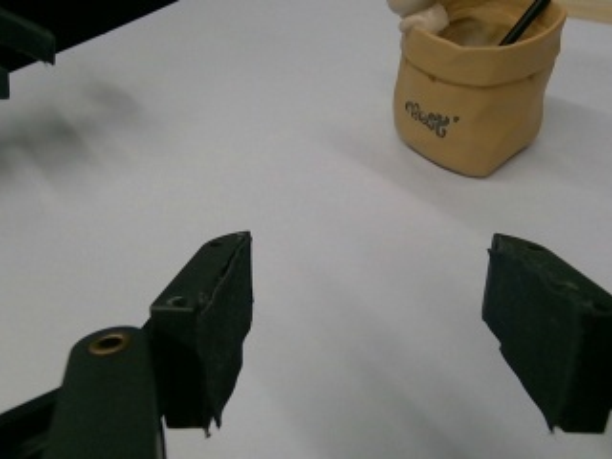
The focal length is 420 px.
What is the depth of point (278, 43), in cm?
41.0
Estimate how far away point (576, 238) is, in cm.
19.5
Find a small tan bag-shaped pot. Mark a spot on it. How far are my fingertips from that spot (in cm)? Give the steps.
Where the fingertips would meet: pixel (361, 253), depth ≈ 11.2 cm
Small tan bag-shaped pot: pixel (477, 88), depth ≈ 19.7 cm
Ahead = object depth − fingertip depth = 19.7 − 11.2 = 8.5 cm
Right of the fingertips ≈ 6.2 cm
Down from the fingertips ≈ -7.3 cm
Total distance = √(ahead² + right² + down²) = √(8.5² + 6.2² + (-7.3)²) = 12.8 cm
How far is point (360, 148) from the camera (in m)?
0.271
